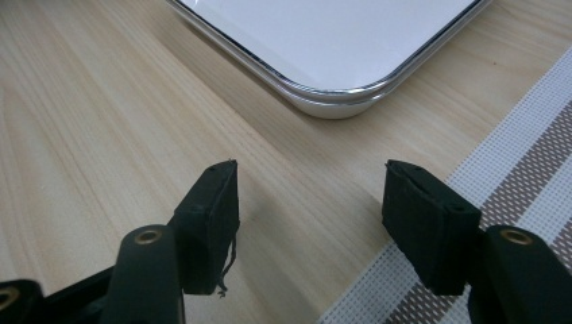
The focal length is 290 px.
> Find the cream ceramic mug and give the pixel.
Cream ceramic mug not found
> Determine whether pixel 305,245 is located at a distance greater than 4 cm from the camera.
Yes
